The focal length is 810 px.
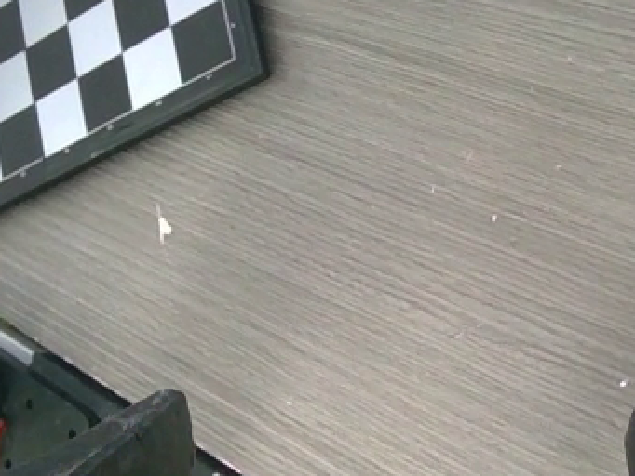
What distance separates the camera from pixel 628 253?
1.087ft

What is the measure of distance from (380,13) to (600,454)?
0.786ft

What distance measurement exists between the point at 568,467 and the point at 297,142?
8.46 inches

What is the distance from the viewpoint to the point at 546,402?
1.117ft

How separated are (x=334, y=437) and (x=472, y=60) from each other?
0.195 meters

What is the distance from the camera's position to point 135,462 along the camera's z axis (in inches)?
4.84

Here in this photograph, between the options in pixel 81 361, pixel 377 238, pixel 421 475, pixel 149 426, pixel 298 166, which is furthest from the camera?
pixel 81 361

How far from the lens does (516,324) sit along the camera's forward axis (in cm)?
35.3

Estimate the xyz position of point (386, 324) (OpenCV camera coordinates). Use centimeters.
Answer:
(3.4, 4.2, 38.8)

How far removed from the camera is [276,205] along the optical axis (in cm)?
43.3

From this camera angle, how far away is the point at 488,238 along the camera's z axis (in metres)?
0.367

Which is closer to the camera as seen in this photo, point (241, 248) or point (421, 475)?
point (421, 475)

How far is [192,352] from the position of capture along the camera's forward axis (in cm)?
45.0

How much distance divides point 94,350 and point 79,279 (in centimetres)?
4.5

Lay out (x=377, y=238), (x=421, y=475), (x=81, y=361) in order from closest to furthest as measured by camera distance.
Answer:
(x=421, y=475) → (x=377, y=238) → (x=81, y=361)

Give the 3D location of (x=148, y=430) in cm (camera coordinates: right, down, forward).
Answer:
(-2.7, 3.1, 13.0)

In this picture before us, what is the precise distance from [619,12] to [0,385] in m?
0.406

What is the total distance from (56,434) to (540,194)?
31.0 cm

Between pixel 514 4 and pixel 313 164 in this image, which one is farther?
pixel 313 164

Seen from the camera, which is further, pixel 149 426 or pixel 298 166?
pixel 298 166

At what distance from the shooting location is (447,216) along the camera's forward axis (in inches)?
14.93

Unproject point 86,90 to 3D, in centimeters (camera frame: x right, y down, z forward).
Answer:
(-12.9, -8.3, 48.9)

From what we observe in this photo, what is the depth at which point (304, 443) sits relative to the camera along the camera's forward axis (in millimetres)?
404
